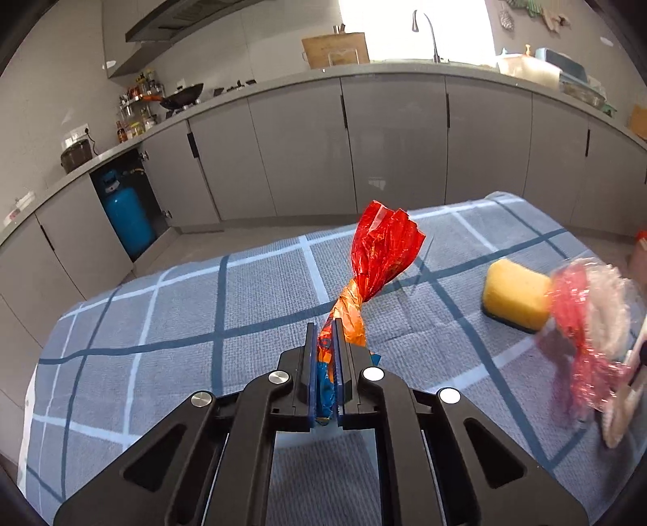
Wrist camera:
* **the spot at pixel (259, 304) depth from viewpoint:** 24.0 centimetres
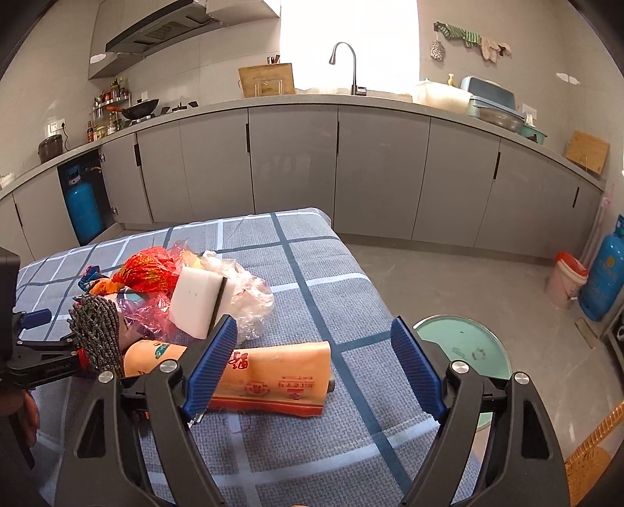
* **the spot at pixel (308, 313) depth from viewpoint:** 26.3 centimetres
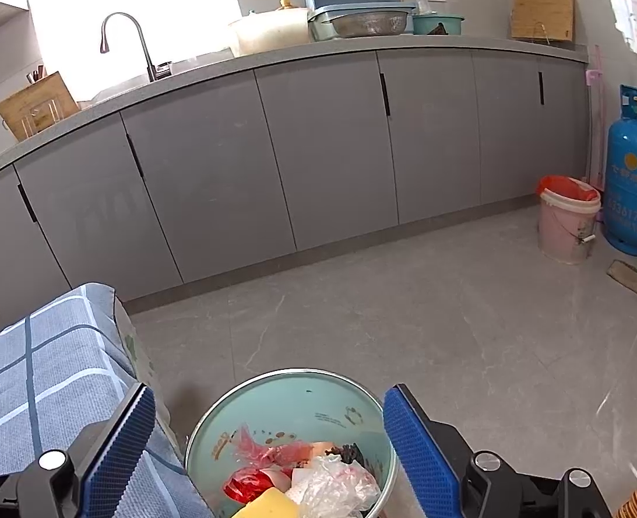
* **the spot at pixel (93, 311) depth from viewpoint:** 44.0 centimetres
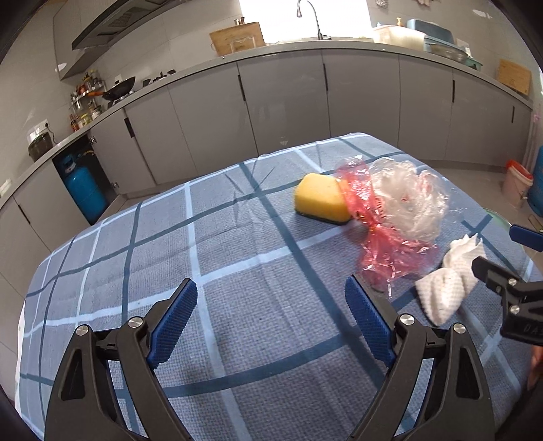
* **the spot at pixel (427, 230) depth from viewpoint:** 15.3 centimetres
